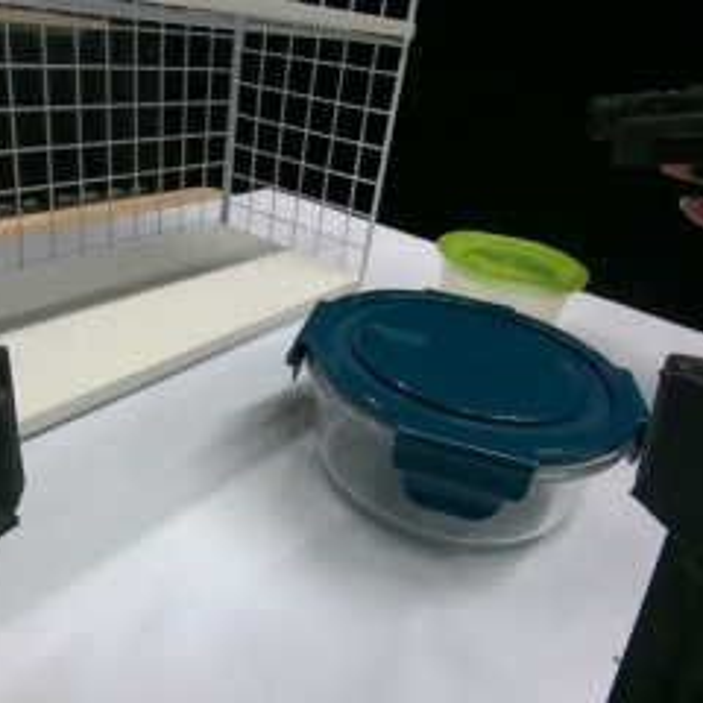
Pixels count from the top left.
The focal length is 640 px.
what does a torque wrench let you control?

how tightly a fastener is turned

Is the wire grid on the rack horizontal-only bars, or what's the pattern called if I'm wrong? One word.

Grid

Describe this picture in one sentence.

A clear round container with a dark blue clip-on lid sits on a white surface, with a smaller green-lidded tub behind it and a white wire rack to the left.

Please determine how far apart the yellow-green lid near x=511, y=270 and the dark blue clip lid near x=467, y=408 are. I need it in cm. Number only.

22.3

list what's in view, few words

two lidded containers, wire rack, white tabletop, black gripper parts

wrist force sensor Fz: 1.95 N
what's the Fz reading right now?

The wrist force sensor reads 1.95 N on Fz.

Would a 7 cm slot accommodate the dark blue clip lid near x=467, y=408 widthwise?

no

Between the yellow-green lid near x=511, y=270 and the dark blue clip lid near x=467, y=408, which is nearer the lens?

dark blue clip lid

